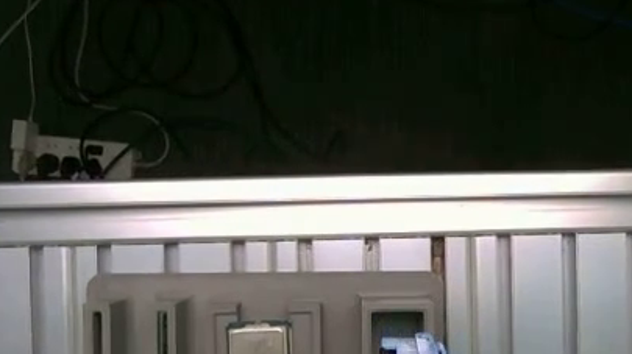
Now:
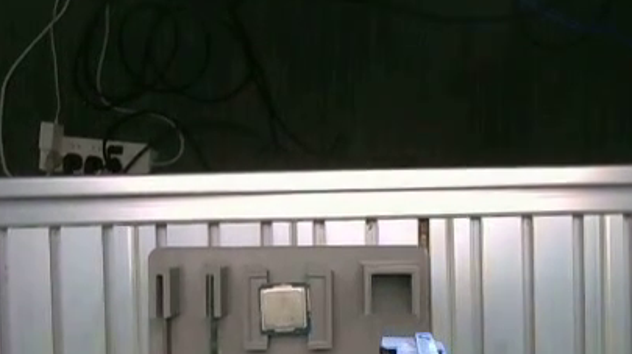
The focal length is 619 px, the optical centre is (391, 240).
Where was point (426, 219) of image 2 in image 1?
[440, 237]
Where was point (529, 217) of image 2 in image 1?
[571, 235]
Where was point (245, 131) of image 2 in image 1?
[235, 130]
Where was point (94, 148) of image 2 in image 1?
[71, 148]
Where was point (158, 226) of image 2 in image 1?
[100, 247]
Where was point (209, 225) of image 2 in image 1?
[166, 245]
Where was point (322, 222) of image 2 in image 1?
[308, 241]
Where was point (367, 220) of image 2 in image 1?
[366, 239]
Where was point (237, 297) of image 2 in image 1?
[200, 338]
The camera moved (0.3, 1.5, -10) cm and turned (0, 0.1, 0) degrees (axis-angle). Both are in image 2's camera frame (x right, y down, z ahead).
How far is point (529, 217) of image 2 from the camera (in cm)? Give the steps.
Match in image 1: (571, 235)
Lens distortion: small
With the camera's turn undone = (571, 235) rotated by (0, -0.1, 0) degrees = (570, 235)
Shift in x = 570 − 529 = 41 px
Pixels from centre = 570 − 391 = 179 px
Depth = (focal length × move right − pixels from centre × move ahead) / shift = (619 × 0.3 − 179 × (-10)) / 41 = (185.7 − (-1790)) / 41 = 1975.7 / 41 = 48.2 cm
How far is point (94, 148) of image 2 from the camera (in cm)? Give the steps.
Match in image 1: (71, 148)
Lens distortion: small
With the camera's turn undone = (71, 148) rotated by (0, -0.1, 0) degrees = (70, 148)
Shift in x = 70 − 94 = -24 px
Pixels from centre = 70 − 391 = -321 px
Depth = (focal length × move right − pixels from centre × move ahead) / shift = (619 × 0.3 − (-321) × (-10)) / (-24) = (185.7 − 3210) / (-24) = -3024.3 / (-24) = 126.0 cm
